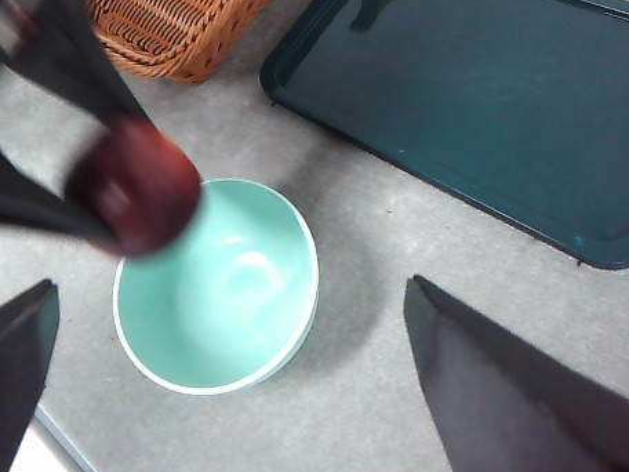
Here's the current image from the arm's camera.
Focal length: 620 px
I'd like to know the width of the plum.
Approx. 0.042 meters.
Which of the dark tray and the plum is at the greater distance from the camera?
The dark tray.
